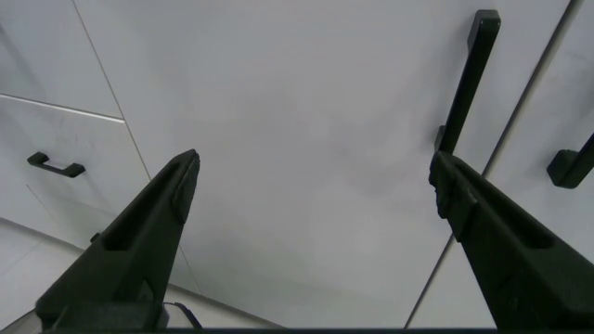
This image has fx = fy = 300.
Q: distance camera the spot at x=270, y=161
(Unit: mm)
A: About 319 millimetres.
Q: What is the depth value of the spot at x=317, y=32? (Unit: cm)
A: Somewhere near 22.1 centimetres.
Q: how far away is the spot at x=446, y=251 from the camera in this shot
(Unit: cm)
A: It's roughly 31.2 centimetres from the lens.
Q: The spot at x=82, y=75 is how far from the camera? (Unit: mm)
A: Its depth is about 341 millimetres.
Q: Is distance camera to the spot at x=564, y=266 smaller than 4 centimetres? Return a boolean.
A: False
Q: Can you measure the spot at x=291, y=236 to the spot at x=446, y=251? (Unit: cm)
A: About 17.7 centimetres apart.
